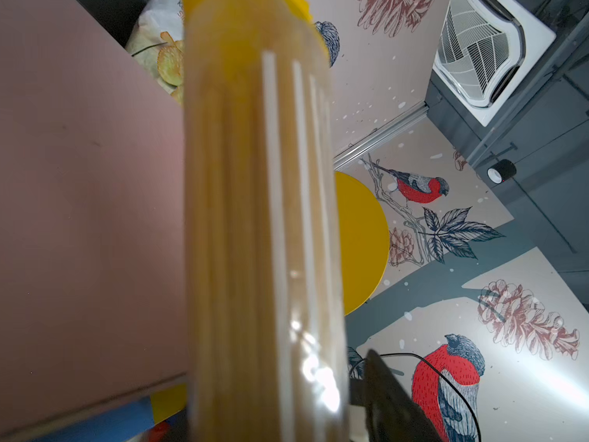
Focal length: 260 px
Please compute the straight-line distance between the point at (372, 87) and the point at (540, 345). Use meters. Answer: 0.769
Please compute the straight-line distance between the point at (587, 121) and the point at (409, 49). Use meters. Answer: 2.732
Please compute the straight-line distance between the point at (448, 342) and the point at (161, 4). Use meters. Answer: 0.907
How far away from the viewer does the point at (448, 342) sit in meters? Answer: 0.740
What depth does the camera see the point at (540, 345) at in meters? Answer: 0.684
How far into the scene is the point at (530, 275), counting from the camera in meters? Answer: 0.706
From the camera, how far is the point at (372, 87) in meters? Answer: 0.690
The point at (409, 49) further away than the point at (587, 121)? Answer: no
